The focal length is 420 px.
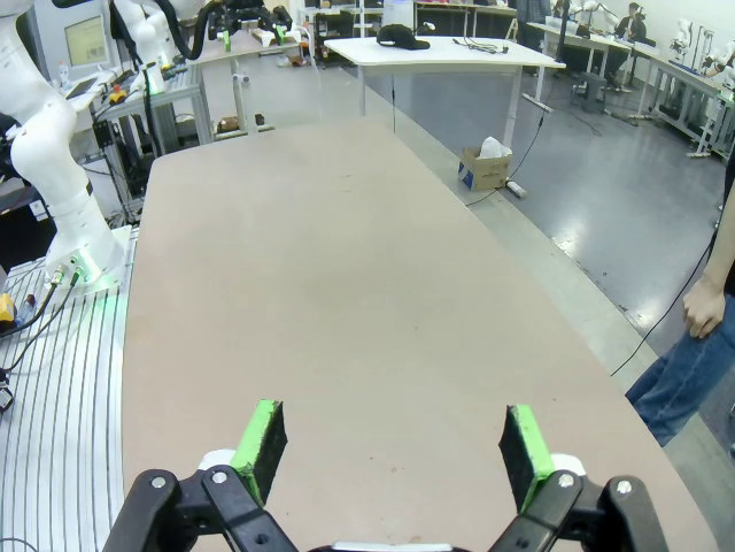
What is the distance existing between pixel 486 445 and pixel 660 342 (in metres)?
1.770

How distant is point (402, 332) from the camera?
526 millimetres

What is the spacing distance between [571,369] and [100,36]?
3.713 m

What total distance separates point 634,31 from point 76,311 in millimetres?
6324

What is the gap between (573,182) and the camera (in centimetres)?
267.7

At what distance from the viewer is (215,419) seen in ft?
1.439

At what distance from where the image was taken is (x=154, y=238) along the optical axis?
27.10 inches

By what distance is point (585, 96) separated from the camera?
4030mm

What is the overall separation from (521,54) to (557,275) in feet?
4.017

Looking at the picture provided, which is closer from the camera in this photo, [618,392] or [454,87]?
[618,392]

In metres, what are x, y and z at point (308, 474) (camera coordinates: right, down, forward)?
(-0.060, 0.190, 0.394)

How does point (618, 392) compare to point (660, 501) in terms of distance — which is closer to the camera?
point (660, 501)

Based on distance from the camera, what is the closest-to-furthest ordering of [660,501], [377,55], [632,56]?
[660,501], [377,55], [632,56]

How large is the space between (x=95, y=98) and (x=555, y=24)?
444.2 centimetres

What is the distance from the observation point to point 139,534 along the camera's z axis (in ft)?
0.223

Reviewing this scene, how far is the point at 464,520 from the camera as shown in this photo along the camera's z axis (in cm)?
35.2

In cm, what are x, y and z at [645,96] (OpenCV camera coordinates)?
(387.3, -269.1, 428.3)

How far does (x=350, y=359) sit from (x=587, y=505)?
0.426 metres

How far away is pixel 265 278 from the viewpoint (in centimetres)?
60.4

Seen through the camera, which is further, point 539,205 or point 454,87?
point 454,87

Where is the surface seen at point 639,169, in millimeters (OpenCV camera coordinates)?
(2374, -1051, 2912)

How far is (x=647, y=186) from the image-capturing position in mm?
2695

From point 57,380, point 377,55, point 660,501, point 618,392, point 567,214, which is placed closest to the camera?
point 660,501
